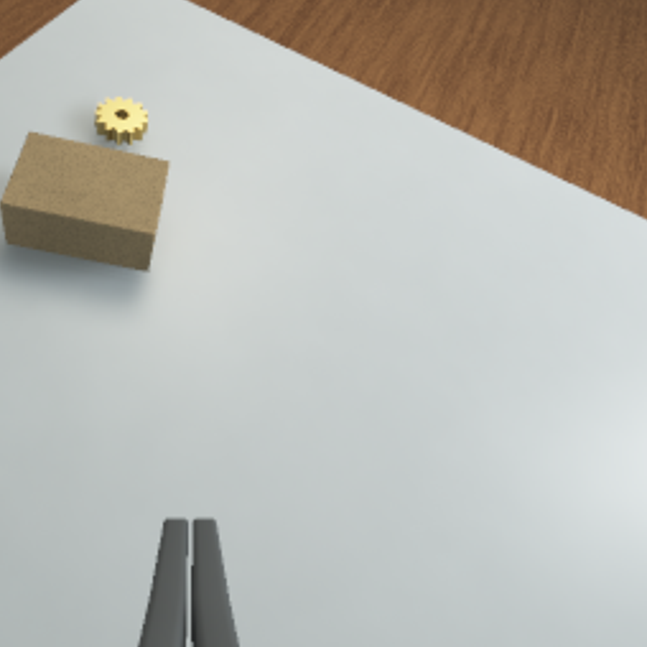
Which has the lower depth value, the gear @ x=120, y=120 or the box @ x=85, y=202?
box

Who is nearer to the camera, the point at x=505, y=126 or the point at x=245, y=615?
point at x=245, y=615

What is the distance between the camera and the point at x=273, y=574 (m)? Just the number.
0.327

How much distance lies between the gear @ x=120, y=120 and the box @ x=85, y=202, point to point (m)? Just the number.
0.124

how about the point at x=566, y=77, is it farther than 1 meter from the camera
yes

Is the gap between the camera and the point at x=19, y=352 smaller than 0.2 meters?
no

